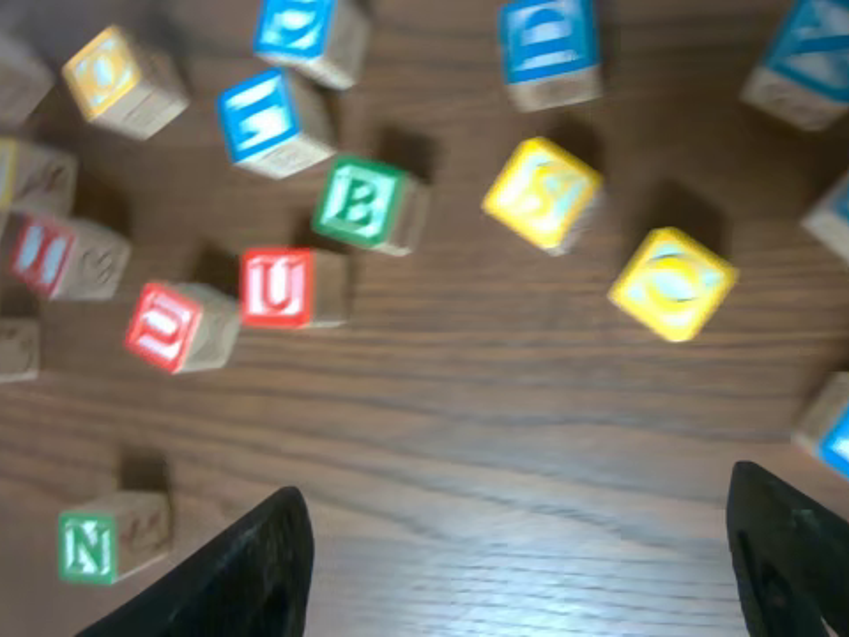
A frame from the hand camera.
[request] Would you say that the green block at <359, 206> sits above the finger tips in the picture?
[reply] Yes.
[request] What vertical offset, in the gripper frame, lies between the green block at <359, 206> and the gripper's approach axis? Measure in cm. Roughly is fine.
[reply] Nudge it 2 cm up.
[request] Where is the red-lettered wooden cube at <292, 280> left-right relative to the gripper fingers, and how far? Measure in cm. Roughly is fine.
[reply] Estimate: 8 cm to the left.
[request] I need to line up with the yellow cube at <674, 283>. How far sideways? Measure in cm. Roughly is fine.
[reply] 6 cm to the right, approximately.
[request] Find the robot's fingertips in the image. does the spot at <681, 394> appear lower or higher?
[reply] In the image, the spot at <681, 394> appears higher than the robot's fingertips.
